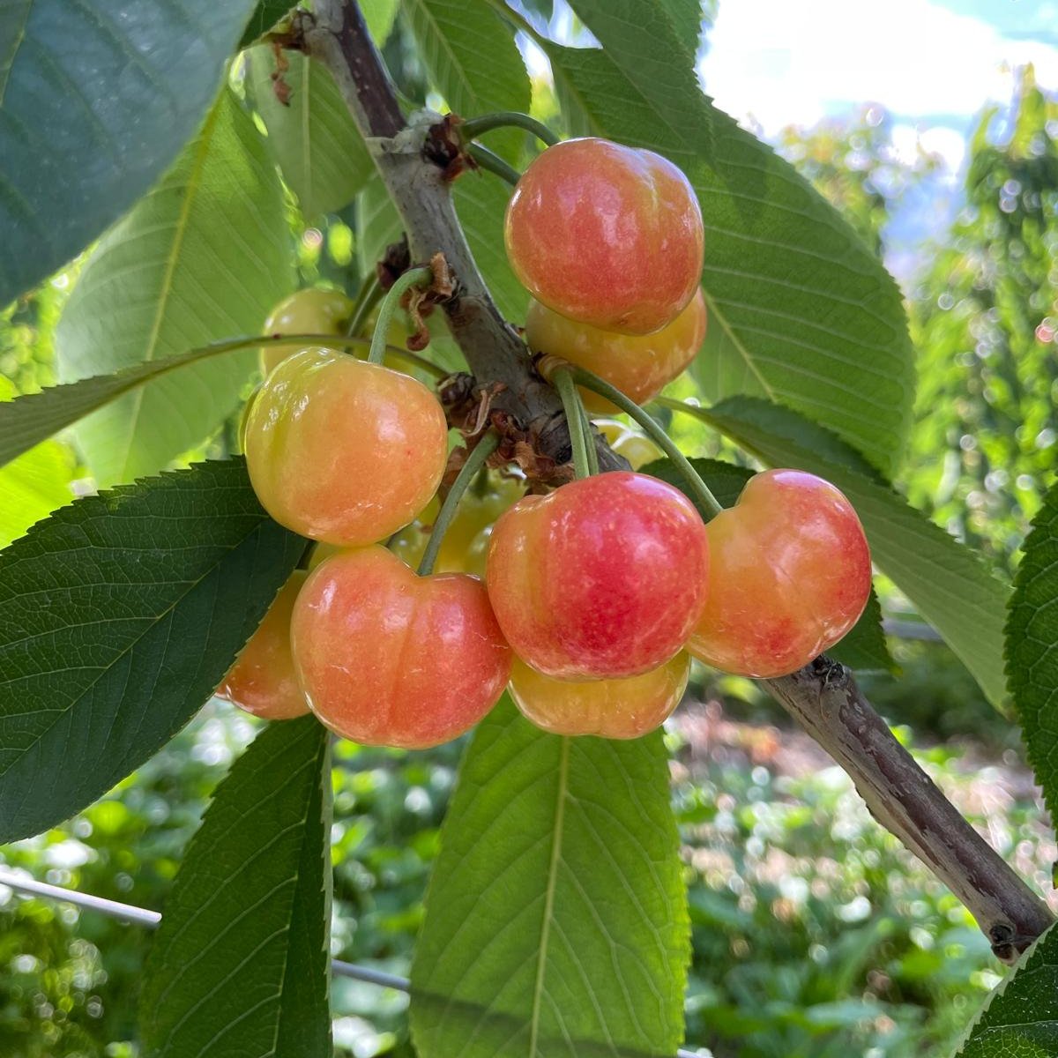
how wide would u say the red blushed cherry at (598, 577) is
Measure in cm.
I'd estimate 2.3 centimeters.
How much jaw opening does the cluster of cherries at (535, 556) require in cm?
Looks like 6.7 centimeters.
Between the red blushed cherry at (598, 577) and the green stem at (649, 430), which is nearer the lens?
I'd say the red blushed cherry.
